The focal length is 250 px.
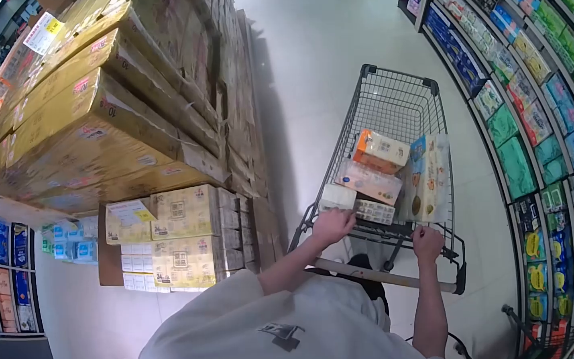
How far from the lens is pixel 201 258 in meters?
0.636

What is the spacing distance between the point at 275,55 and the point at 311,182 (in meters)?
1.153

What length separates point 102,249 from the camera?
68.5 centimetres

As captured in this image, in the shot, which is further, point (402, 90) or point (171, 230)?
point (402, 90)

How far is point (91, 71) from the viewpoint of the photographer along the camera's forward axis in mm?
280

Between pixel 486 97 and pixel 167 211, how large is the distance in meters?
2.104

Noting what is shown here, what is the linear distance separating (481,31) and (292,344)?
213.6 centimetres

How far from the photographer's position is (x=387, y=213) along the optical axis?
31.99 inches

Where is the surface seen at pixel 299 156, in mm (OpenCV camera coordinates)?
(85, -164, 1734)

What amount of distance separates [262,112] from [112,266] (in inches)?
57.28

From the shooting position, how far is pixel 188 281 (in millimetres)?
613

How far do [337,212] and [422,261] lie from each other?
27.4 cm

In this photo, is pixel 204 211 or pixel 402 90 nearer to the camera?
pixel 204 211

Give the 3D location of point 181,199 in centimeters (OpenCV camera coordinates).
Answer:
(-31.6, 6.4, 69.3)

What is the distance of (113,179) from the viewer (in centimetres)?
54.9

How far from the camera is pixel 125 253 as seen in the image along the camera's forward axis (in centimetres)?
73.5

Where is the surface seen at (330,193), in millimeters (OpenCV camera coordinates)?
(131, 44, 746)

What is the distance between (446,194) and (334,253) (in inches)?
33.98

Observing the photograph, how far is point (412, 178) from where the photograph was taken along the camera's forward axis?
0.839m

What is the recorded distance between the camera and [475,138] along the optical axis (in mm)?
1458
